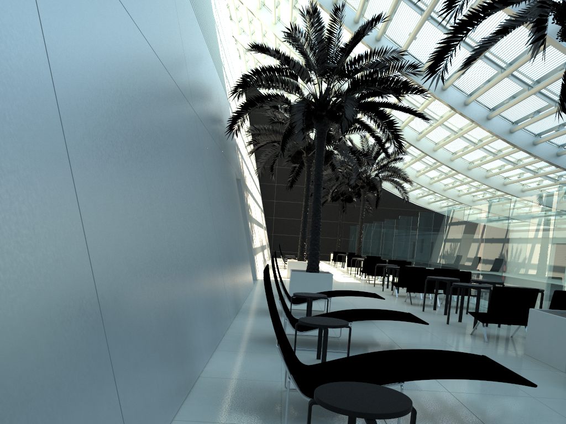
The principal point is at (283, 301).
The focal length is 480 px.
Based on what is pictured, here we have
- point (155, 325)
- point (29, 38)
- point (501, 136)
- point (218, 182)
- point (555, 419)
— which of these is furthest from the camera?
point (501, 136)

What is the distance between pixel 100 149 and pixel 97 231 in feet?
1.95

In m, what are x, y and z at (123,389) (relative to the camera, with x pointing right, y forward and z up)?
(-0.89, 2.68, -0.49)

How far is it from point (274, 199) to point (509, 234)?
26.2 m

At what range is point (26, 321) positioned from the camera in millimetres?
1814

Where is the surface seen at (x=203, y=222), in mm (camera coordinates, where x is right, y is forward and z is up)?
(-1062, 6449, 1056)

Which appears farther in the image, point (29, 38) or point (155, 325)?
point (155, 325)

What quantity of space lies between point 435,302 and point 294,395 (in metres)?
7.52

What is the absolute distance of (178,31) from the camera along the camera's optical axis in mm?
6911

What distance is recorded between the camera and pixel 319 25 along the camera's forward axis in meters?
10.1

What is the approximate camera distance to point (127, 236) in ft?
10.4

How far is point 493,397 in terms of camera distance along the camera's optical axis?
15.1 feet

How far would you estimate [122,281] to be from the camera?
2.94 meters

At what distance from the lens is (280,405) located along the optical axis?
13.2 ft

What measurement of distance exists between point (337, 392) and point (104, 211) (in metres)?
1.72

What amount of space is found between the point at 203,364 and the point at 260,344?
1.39 meters

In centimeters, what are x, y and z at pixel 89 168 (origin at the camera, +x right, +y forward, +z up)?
(-108, 268, 74)

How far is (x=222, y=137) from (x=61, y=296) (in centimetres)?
989

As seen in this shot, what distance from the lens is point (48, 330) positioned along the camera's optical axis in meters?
1.97

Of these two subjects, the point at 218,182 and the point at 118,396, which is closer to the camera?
the point at 118,396

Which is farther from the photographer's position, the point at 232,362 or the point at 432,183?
the point at 432,183

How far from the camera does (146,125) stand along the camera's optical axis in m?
4.16

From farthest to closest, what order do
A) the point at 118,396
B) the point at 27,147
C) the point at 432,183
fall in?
the point at 432,183, the point at 118,396, the point at 27,147
